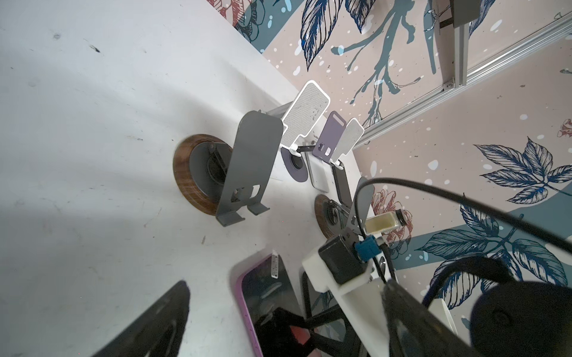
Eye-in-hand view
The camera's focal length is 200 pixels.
- Which is further into the scene, pixel (309, 103) or the grey phone stand at (248, 160)?
- Pixel (309, 103).
- Tell me how far into the scene pixel (120, 300) sits, measured from the camera. Use mm.
- About 133 millimeters.
- closer to camera: pixel (519, 261) or pixel (104, 283)?
- Pixel (104, 283).
